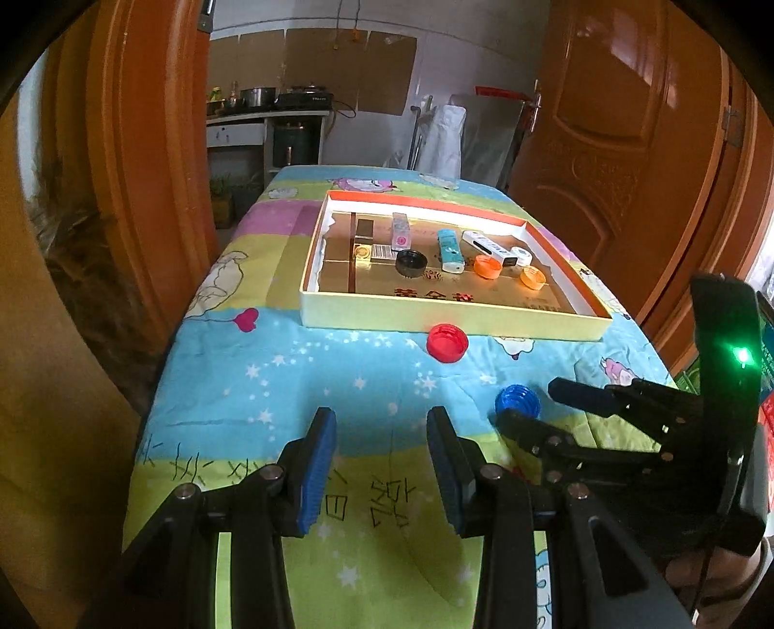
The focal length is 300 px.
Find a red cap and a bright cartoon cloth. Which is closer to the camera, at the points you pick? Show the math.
Red cap: pixel (447, 341), depth ≈ 21.9 cm
Bright cartoon cloth: pixel (245, 381), depth ≈ 17.5 cm
Depths: 17.5 < 21.9
Closer to the camera: bright cartoon cloth
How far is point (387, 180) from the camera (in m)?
0.536
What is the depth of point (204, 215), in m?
0.229
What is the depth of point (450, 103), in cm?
161.1
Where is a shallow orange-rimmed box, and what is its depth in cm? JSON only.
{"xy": [345, 311], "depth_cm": 20.8}
